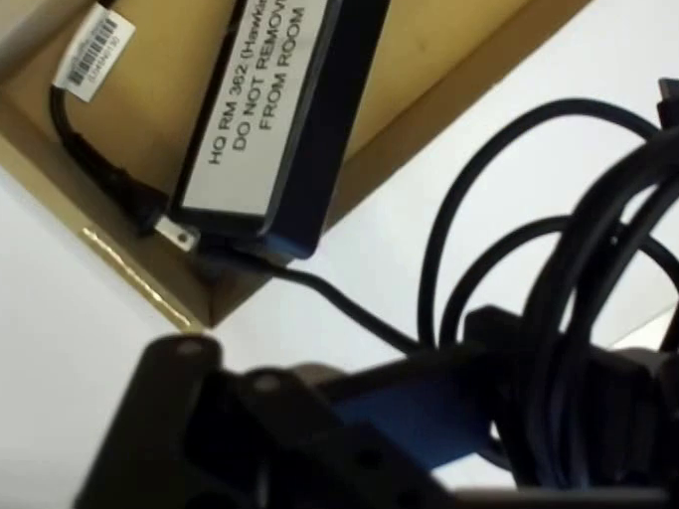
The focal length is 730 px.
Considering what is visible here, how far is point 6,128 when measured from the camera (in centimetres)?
28.3

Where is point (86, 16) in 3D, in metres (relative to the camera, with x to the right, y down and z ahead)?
(-0.107, -0.101, 0.308)

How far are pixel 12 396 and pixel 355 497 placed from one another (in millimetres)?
284

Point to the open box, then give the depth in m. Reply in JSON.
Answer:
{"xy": [506, 47], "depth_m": 0.343}

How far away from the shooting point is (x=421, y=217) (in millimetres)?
373

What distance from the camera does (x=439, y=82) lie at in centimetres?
35.8

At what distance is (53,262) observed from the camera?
0.311 metres

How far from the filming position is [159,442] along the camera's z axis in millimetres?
101

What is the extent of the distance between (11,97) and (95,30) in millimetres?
46

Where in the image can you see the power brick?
(268, 82)

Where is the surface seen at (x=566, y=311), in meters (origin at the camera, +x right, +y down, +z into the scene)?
(0.042, 0.010, 0.134)

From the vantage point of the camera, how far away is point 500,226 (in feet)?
1.273

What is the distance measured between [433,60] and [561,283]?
24.3 cm

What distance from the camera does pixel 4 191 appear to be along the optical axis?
11.68 inches

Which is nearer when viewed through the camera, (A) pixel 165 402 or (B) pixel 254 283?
(A) pixel 165 402

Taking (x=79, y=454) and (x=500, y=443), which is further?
(x=79, y=454)

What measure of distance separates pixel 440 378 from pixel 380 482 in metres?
0.045

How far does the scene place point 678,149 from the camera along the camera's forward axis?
0.133 meters

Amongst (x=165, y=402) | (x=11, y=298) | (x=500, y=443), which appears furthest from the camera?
(x=11, y=298)
